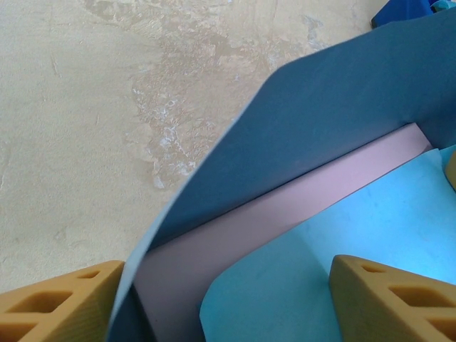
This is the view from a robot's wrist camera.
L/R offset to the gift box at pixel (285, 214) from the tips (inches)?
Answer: 0.8 inches right.
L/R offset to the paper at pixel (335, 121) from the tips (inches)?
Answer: 1.3 inches right.
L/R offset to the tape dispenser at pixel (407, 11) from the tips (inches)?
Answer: 8.9 inches right.
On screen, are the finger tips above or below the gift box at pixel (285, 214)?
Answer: The finger tips appear below the gift box at pixel (285, 214) in the frame.
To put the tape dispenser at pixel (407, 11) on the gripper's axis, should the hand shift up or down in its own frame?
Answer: Move the gripper up.
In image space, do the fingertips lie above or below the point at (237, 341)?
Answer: The fingertips appear above the point at (237, 341) in the image.
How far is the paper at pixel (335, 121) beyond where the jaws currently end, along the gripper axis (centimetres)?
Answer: 1.7 centimetres.
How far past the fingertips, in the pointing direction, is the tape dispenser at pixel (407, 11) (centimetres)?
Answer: Around 32.9 centimetres to go.
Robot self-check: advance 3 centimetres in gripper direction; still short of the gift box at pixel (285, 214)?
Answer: No
